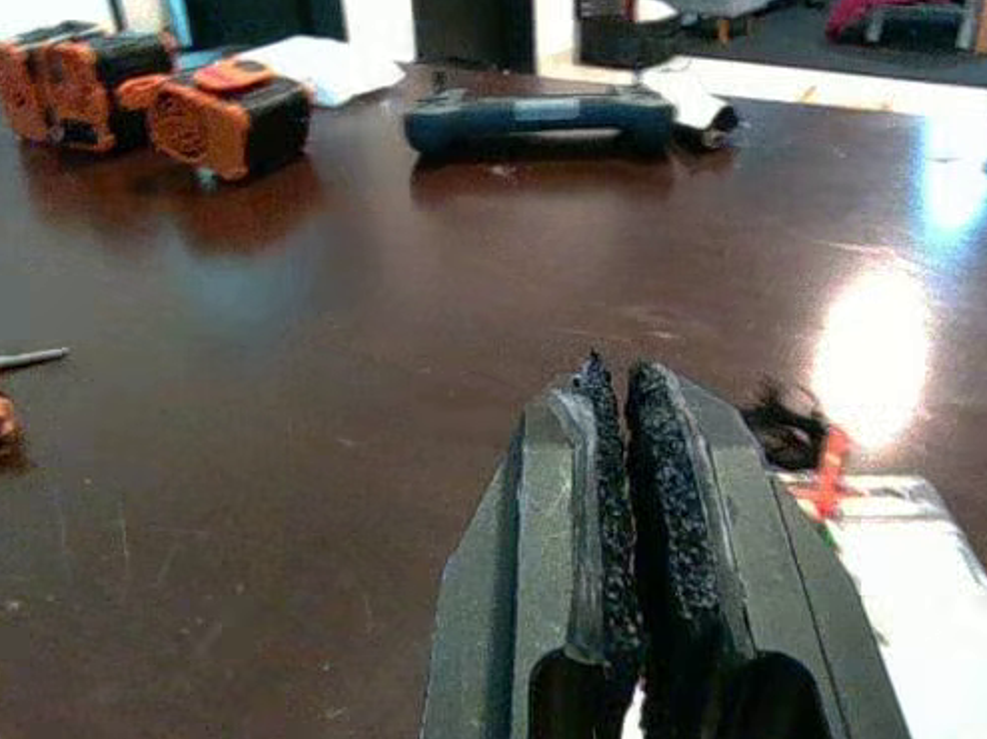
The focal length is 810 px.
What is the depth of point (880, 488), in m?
0.267
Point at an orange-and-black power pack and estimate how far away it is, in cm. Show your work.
Position in the image: (86, 68)
Endpoints: (108, 35), (117, 147)
Apparent span = √((117 - 108)² + (147 - 35)²) = 112 px
True span ≈ 8.2 cm
Distance from the camera = focal length · true span / apparent span = 810 · 8.2 / 112 = 59.3 cm
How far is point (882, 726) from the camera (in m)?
0.063
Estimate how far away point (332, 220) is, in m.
0.498
